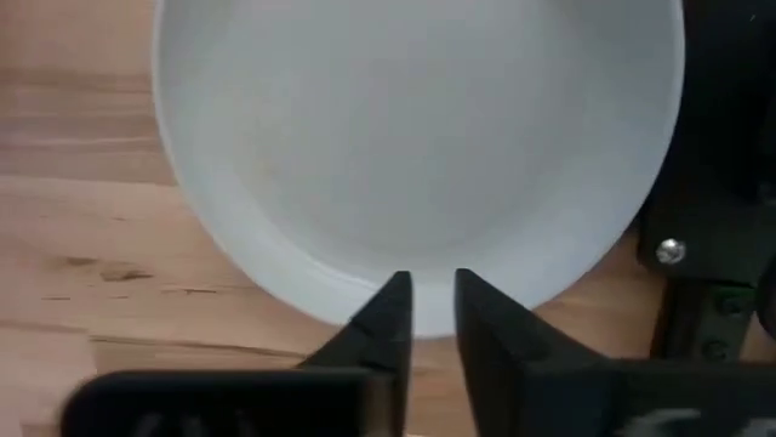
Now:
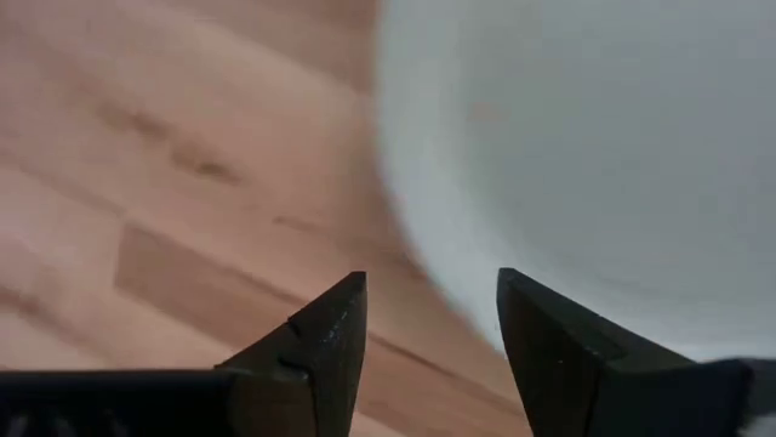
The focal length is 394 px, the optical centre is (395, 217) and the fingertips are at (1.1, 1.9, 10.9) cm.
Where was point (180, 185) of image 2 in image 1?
[115, 294]
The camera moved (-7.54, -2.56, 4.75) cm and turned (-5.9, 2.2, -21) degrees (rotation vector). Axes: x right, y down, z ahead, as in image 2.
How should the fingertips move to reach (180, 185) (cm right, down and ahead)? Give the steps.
Same point in image 1: (115, 294)
Lens distortion: small
Corrected for the turn = (115, 294) rotated by (5.9, -2.2, 21) degrees = (90, 145)
Shift in x = 90 - 180 = -90 px
Pixels from centre = 90 - 395 = -305 px
Depth = (focal length * move right - pixels from centre * move ahead) / shift = (394 * (-7.54) - (-305) * 4.75) / (-90) = (-2970.76 - (-1448.75)) / (-90) = -1522.01 / (-90) = 16.9 cm
Right of the camera = (x - centre x) * depth / focal length = (180 - 395) * 16.9 / 394 = -9.2 cm
Down from the camera = (y - centre y) * depth / focal length = (185 - 217) * 16.9 / 394 = -1.4 cm
Offset = (right, down, depth) - fingertips = (-9.2, -1.4, 16.9) - (1.1, 1.9, 10.9) = (-10.3, -3.3, 6.0) cm
Between the fingers? no
